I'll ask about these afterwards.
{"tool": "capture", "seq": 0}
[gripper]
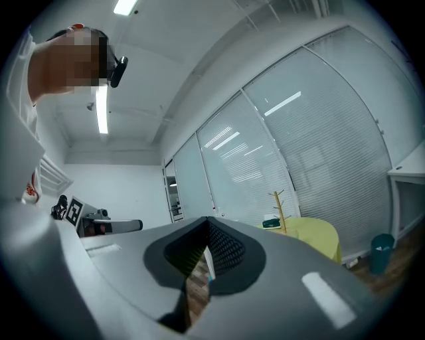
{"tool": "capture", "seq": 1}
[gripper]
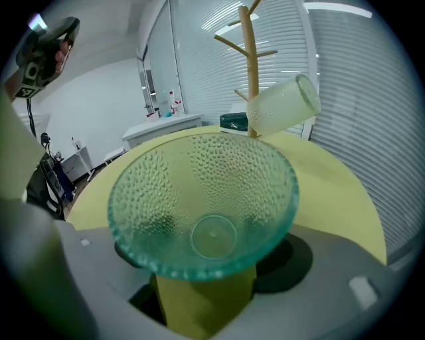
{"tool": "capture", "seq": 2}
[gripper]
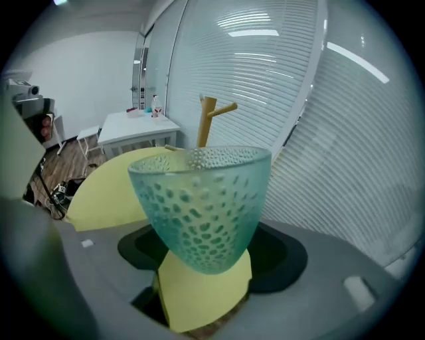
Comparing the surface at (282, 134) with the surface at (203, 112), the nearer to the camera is the surface at (203, 112).
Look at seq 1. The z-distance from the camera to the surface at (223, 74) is 0.5 metres.
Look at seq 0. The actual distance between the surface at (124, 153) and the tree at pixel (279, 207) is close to 3.9 metres.
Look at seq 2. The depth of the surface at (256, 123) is 0.4 metres.
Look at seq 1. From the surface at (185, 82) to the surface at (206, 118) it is 0.5 metres.
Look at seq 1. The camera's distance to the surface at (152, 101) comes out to 2.1 metres.
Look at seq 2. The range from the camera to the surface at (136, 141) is 0.6 metres.
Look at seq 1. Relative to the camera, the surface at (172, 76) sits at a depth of 0.9 metres.
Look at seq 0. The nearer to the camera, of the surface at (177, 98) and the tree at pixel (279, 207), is the tree at pixel (279, 207).
